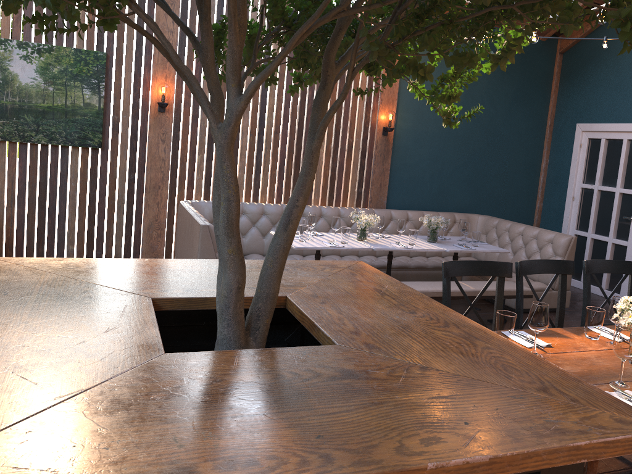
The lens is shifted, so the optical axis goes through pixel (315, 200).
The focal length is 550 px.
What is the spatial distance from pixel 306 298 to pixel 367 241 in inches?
135

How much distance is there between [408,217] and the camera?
23.0 feet

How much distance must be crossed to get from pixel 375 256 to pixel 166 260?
4.47m

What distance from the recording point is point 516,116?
7692 millimetres

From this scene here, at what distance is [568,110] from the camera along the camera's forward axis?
7.65 m

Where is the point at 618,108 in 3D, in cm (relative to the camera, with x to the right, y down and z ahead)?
(382, -115, 690)

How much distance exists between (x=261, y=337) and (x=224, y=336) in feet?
0.45

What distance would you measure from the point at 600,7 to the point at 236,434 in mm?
1254

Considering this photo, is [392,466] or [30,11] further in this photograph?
[30,11]

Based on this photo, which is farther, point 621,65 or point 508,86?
point 508,86

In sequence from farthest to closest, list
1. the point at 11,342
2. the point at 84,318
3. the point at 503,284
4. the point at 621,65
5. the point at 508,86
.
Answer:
the point at 508,86, the point at 621,65, the point at 503,284, the point at 84,318, the point at 11,342

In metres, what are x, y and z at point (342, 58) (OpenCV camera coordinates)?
(0.09, -0.49, 1.90)

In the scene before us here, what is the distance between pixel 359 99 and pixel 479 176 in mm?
2137

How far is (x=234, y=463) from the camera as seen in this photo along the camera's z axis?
102cm

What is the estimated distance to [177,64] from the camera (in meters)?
1.57

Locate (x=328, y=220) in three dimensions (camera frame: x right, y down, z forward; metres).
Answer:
(0.14, 0.24, 6.57)

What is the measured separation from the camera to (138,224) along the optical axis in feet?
19.8

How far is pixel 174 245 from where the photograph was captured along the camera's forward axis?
20.3 ft

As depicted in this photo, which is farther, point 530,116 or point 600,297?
point 530,116

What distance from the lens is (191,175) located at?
20.2ft

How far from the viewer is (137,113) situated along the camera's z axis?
588 cm

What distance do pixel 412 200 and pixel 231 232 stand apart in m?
5.80

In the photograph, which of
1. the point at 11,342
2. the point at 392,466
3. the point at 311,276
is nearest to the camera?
the point at 392,466
